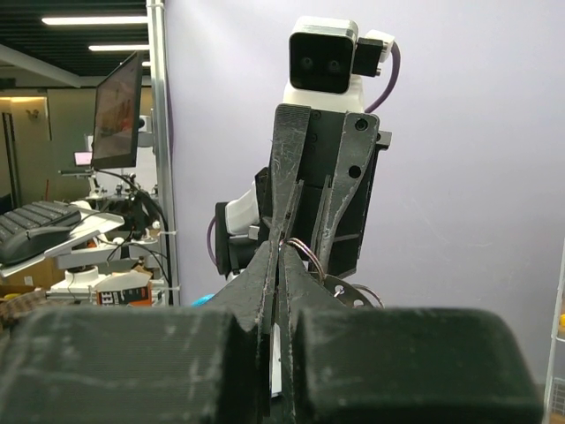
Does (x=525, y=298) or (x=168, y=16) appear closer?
(x=168, y=16)

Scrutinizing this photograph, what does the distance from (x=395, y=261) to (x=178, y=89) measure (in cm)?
61.1

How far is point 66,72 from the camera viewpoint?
189.78 inches

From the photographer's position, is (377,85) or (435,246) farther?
(435,246)

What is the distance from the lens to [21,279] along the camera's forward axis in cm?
298.4

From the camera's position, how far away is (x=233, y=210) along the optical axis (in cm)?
54.9

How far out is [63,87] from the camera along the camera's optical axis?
4752 mm

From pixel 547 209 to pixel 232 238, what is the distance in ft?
2.270

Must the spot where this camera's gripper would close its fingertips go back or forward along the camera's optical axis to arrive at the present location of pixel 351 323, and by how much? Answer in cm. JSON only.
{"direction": "back", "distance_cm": 11.3}

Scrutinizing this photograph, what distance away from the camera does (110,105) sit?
71.3 centimetres

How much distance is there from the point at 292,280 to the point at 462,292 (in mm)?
823

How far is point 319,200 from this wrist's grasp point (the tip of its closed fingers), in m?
0.084

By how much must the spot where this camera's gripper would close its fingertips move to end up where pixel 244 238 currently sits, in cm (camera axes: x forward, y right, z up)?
(43.2, -6.2, -2.6)

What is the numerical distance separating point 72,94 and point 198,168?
5.096m

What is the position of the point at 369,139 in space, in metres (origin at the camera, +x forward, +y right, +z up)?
(0.212, 0.053, 0.045)

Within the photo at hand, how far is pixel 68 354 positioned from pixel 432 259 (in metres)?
0.839

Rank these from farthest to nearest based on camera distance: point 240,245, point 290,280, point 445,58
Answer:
1. point 445,58
2. point 240,245
3. point 290,280

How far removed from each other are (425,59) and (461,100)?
114 millimetres

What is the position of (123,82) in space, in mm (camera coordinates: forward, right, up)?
(656, -308, 247)

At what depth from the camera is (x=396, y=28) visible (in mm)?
705

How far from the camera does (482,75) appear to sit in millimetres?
713

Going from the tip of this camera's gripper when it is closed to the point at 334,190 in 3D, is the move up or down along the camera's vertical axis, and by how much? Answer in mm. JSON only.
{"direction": "up", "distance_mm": 30}

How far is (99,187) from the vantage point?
165.08 inches

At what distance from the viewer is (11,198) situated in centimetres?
502.3

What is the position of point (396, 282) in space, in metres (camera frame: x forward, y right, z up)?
(0.795, 0.261, -0.163)

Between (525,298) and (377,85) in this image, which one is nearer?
(377,85)

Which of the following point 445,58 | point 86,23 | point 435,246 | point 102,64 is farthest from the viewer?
point 102,64
